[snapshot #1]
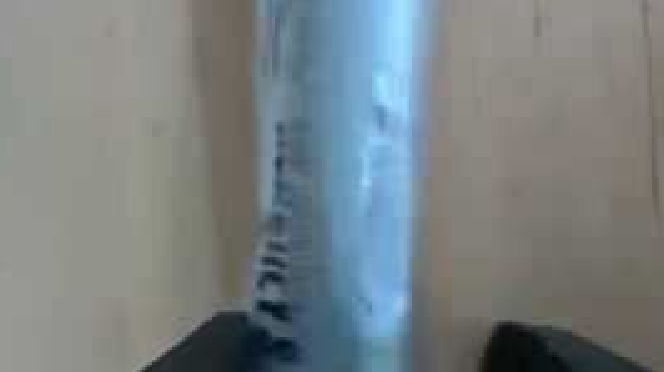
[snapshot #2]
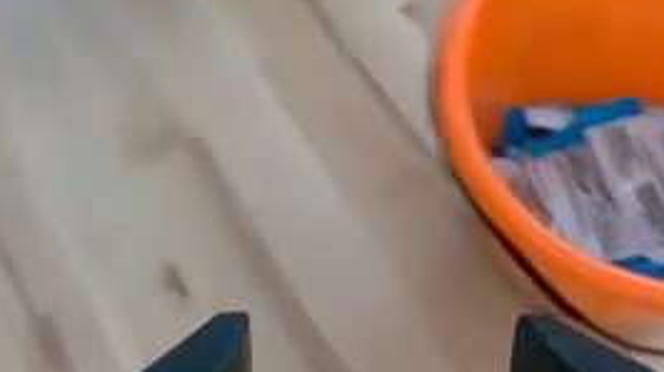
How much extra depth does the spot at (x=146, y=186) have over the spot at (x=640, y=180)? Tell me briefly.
I'd say 7.1 cm.
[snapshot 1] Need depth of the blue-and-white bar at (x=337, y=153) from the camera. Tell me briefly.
I'd estimate 9.4 cm.
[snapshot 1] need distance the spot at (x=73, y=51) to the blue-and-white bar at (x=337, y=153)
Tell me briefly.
It comes to 5.2 cm.
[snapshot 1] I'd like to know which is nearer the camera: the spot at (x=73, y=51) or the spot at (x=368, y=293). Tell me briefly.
The spot at (x=368, y=293) is closer.
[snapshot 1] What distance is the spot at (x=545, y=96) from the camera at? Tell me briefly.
That's 10.3 cm.
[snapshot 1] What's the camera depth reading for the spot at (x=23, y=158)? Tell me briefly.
12.5 cm from the camera.
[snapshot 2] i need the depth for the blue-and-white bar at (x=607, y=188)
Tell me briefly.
Around 35.9 cm.
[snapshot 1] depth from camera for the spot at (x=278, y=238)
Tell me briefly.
9.8 cm or so.
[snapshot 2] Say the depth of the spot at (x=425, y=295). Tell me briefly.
Approximately 39.0 cm.
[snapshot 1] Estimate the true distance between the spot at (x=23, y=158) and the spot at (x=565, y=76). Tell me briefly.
About 8.0 cm, straight-line.
